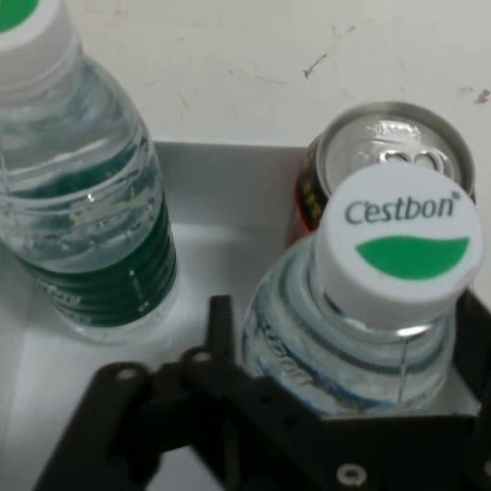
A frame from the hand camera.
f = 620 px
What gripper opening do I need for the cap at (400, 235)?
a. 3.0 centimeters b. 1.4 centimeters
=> a
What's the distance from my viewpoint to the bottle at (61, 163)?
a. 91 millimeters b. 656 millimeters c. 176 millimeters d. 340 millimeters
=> c
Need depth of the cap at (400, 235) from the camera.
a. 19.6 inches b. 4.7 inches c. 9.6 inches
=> b
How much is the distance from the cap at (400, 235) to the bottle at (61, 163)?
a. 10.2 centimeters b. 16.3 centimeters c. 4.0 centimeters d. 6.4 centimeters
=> a
